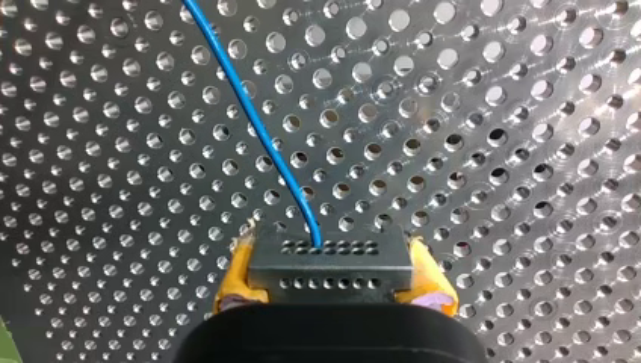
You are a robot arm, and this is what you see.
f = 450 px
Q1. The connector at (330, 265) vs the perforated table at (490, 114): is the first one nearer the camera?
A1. Yep.

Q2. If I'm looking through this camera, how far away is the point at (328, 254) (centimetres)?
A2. 12.8 centimetres.

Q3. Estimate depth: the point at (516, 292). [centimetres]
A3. 25.2 centimetres.

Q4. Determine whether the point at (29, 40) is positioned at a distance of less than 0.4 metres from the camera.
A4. Yep.

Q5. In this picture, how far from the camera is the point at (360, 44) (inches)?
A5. 8.5 inches.

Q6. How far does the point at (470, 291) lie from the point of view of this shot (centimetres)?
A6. 25.7 centimetres.

